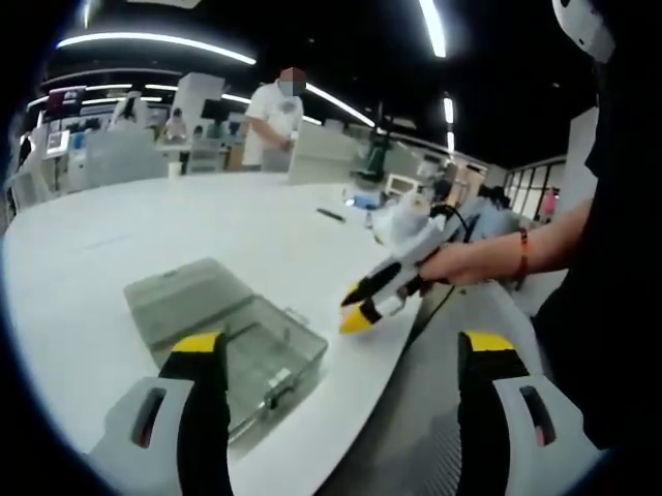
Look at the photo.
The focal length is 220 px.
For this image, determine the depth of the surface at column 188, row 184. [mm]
Approximately 781 mm.
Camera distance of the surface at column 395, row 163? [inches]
Approximately 222 in.
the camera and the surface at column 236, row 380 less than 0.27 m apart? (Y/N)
Y.
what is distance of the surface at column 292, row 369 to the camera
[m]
Approximately 0.23 m.
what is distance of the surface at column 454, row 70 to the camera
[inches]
Approximately 90 in.
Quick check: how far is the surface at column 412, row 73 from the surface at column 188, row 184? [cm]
Approximately 389 cm.
